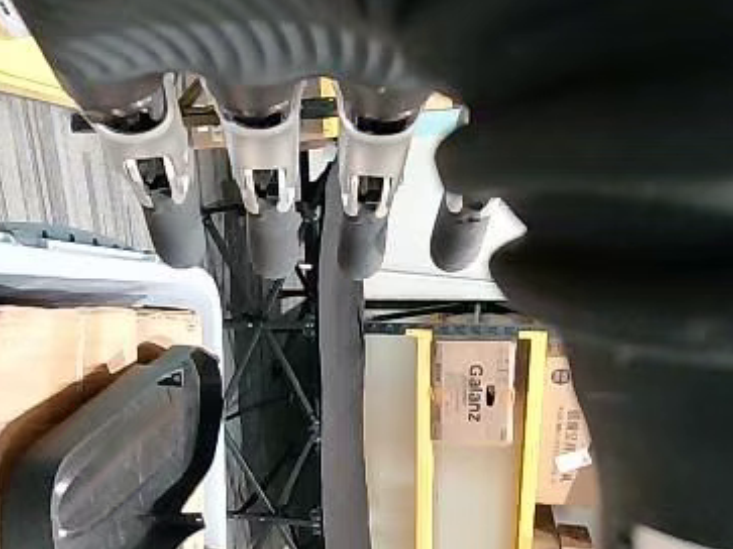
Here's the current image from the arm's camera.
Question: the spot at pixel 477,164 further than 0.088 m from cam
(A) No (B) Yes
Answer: (A)

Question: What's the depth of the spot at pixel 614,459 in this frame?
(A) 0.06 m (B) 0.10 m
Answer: (A)

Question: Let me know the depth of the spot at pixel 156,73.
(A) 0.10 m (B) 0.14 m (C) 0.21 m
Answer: (A)

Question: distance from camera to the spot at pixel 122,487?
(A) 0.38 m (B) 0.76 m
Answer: (A)

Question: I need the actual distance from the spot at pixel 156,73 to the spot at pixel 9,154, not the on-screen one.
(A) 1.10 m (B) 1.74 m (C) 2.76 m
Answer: (A)

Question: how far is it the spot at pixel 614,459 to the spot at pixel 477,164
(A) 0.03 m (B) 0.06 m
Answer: (A)

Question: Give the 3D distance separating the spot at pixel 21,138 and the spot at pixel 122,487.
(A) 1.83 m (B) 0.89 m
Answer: (B)

